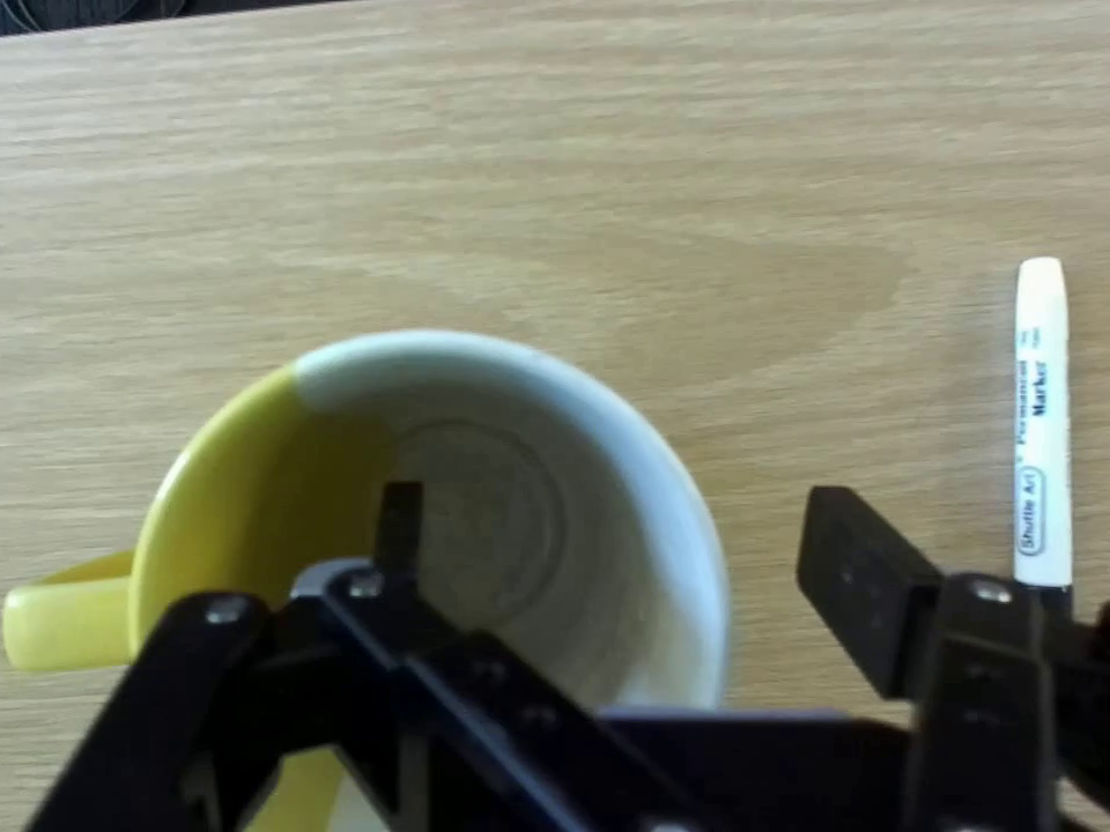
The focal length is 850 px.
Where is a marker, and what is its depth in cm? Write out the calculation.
Position in the image: (1042, 429)
Endpoints: (1043, 257), (1043, 587)
Apparent size = 587 - 257 = 330 px
True size ~ 8.7 cm
Distance from the camera = focal length * true size / apparent size = 850 * 8.7 / 330 = 22.4 cm
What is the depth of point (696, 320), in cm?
23.5
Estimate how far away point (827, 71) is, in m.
0.229
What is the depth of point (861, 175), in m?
0.230
